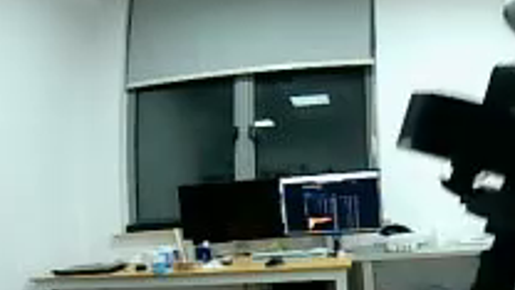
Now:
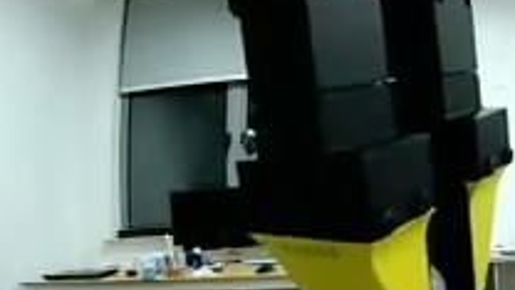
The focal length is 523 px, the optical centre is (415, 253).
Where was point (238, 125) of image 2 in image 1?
[246, 118]
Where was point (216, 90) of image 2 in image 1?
[223, 83]
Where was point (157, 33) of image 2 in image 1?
[163, 28]
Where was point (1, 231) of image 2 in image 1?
[10, 228]
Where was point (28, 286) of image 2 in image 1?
[38, 282]
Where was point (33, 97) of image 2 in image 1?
[40, 94]
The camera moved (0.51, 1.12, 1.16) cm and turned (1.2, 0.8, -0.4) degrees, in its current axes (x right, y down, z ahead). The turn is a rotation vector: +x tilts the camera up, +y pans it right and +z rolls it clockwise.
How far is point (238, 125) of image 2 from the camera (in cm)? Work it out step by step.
In image 1: (246, 118)
Lens distortion: too large to triangulate
Depth by eye ≈ 286.2 cm
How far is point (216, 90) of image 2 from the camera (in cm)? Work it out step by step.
In image 1: (223, 83)
Lens distortion: too large to triangulate
Depth by eye ≈ 283.9 cm
